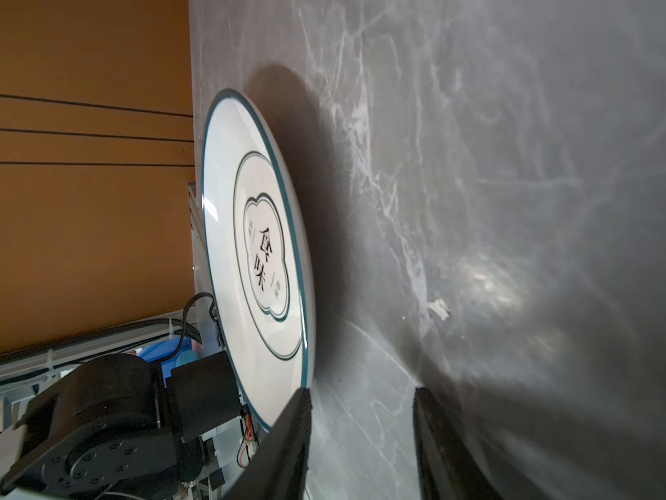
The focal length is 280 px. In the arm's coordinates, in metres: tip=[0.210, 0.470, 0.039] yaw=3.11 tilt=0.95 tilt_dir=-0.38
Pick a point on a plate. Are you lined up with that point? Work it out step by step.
Plate: pixel (258, 252)
Going straight down, the gripper lands at: (398, 379)
Gap right in the picture ~ -0.133 m
Gap up in the picture ~ 0.024 m
Picture right, in the arm's axes = (cos(yaw), sin(yaw)) = (cos(3.11), sin(3.11)) = (-1.000, 0.032)
Picture up, in the arm's axes = (-sin(yaw), cos(yaw)) = (-0.032, -1.000)
Move = gap right * picture right + gap up * picture up = -0.133 * (-1.000, 0.032) + 0.024 * (-0.032, -1.000) = (0.132, -0.028) m
New position = tip + move = (0.210, 0.470) + (0.132, -0.028) = (0.342, 0.442) m
Length of the move = sqrt(0.132**2 + (-0.028)**2) = 0.135 m
Lined up (within 0.02 m)? 0.135 >= 0.02, so no
